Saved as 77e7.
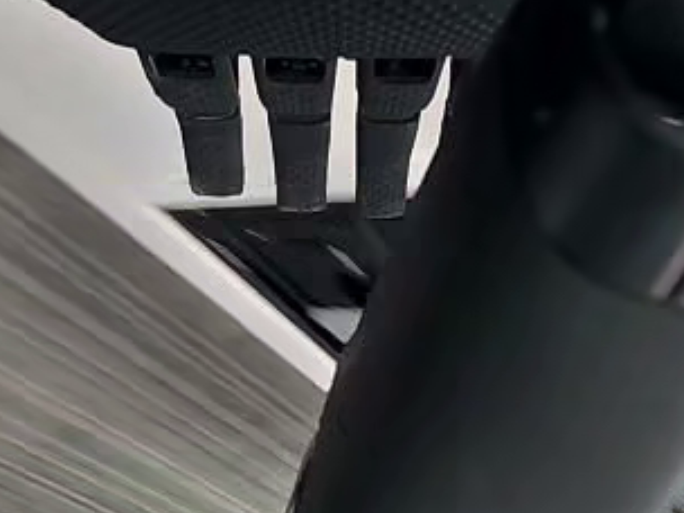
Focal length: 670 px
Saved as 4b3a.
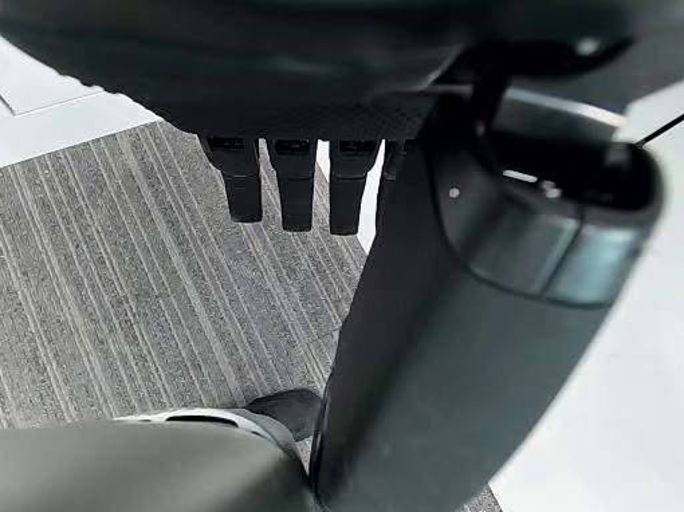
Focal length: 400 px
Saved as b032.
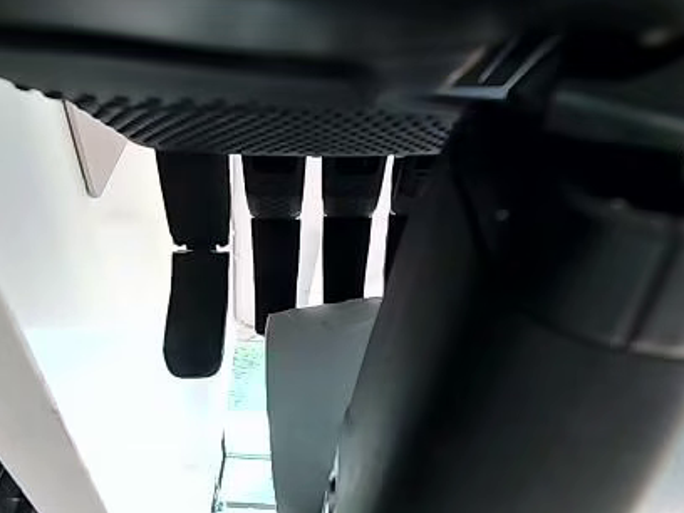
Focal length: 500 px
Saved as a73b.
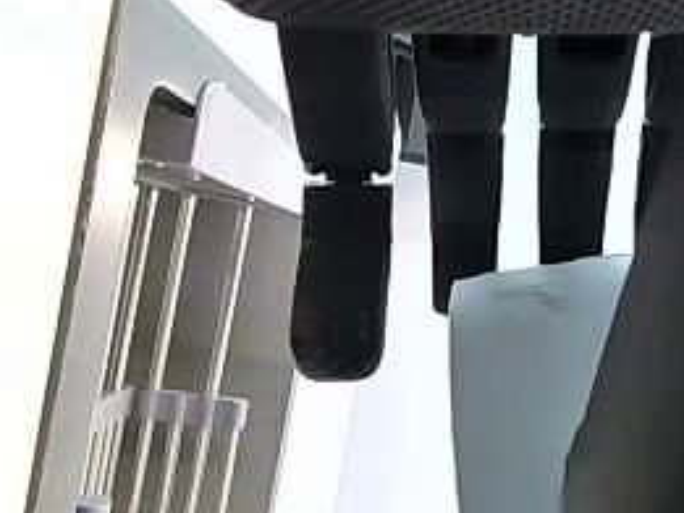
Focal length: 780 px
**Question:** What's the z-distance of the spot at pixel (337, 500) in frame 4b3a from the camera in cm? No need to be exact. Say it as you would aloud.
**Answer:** Seven centimetres

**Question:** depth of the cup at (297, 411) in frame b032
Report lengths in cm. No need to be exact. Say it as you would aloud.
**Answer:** Thirteen centimetres

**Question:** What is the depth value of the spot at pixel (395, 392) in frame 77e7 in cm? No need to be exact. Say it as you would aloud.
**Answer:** Five centimetres

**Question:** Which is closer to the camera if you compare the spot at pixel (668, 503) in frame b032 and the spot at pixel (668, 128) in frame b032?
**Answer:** The spot at pixel (668, 128) in frame b032

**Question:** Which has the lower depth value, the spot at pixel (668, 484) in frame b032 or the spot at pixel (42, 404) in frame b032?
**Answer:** The spot at pixel (668, 484) in frame b032

